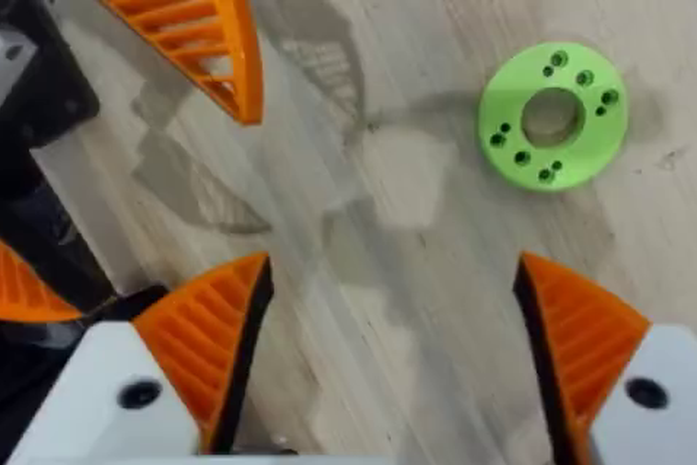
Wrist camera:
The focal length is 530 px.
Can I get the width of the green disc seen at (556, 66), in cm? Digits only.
8.8
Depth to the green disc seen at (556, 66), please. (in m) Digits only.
0.322
